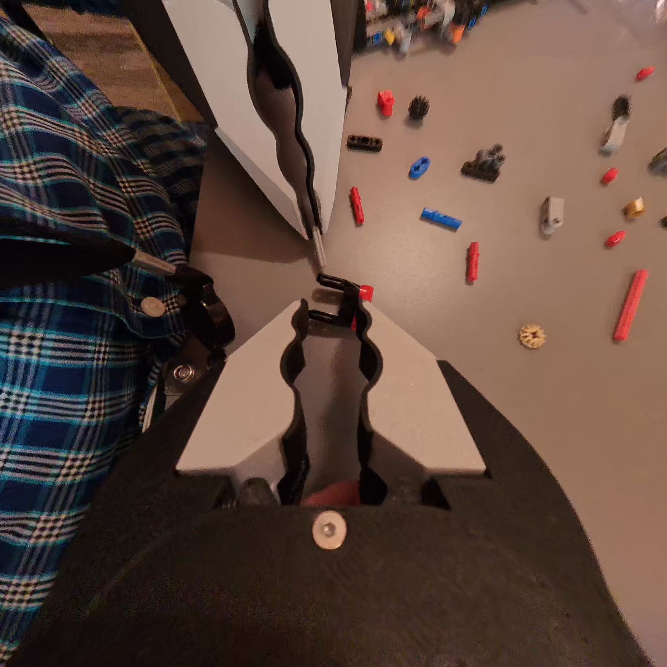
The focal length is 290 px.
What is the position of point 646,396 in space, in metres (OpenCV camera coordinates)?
(0.164, 0.033, 0.151)

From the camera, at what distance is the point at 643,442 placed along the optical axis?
0.14 m

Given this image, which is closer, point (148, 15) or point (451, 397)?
point (451, 397)

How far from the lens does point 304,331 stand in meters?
0.12

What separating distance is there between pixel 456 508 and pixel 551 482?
0.02m

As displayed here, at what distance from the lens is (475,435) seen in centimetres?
7.1

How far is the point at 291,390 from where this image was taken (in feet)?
0.27

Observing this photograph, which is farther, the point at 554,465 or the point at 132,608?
the point at 554,465

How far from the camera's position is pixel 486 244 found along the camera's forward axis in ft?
0.57

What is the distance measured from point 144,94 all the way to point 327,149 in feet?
5.17

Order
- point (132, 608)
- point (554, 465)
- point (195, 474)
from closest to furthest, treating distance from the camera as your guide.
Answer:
point (132, 608), point (195, 474), point (554, 465)

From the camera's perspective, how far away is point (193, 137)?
25.7cm

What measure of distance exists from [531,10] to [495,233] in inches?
8.42

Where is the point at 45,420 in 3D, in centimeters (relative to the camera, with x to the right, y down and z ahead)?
(-9.8, 3.0, 9.8)

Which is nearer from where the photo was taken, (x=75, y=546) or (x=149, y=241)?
(x=75, y=546)

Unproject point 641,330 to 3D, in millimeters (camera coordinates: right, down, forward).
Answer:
(171, -2, 161)

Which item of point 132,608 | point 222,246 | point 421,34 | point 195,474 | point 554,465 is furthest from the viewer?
point 421,34

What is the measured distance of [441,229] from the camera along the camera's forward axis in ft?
0.58

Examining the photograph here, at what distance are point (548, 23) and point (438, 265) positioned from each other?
0.785 feet

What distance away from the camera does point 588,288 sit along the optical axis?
168 millimetres

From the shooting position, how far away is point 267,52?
0.14m

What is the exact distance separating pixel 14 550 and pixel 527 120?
34.5cm

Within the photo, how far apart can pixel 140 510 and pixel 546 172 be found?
0.861ft
